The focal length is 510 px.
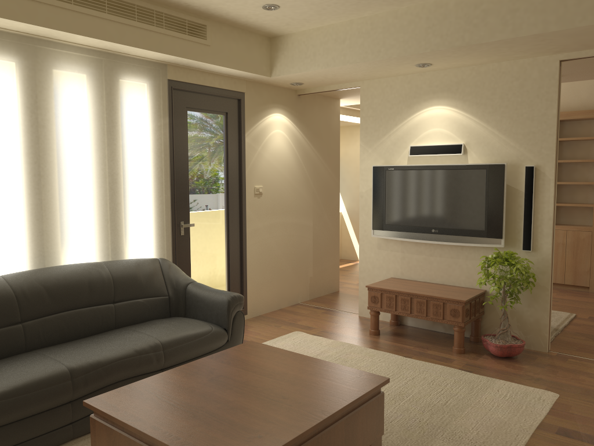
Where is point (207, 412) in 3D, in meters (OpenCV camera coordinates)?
(-0.42, 0.88, 2.40)

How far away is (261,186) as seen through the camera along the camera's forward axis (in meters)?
5.78

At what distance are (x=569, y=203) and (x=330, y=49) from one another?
4.40m

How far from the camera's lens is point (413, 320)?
5.40 m

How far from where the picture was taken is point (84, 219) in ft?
13.6

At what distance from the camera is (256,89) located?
5.62 metres

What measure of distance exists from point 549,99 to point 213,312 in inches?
133

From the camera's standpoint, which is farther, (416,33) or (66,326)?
(416,33)

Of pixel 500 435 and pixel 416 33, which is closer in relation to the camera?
pixel 500 435

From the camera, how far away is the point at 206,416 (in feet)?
7.74

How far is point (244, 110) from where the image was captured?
5.50m

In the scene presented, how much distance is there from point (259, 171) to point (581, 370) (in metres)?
3.61

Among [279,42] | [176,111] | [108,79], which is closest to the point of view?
[108,79]

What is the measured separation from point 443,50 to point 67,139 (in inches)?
122

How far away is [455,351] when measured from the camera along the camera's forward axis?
4592 mm

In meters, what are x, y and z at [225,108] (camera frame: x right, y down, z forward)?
(-0.74, -1.18, 5.32)

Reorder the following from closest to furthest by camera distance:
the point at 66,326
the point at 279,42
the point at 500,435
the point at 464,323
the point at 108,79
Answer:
the point at 500,435, the point at 66,326, the point at 108,79, the point at 464,323, the point at 279,42

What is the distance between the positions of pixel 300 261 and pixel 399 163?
183 centimetres

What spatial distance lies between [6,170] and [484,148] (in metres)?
4.01

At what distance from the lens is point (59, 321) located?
3.57 m

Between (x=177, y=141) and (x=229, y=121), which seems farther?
(x=229, y=121)

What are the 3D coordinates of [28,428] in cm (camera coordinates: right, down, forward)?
(-149, 114, 286)

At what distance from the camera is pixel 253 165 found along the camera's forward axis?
566cm
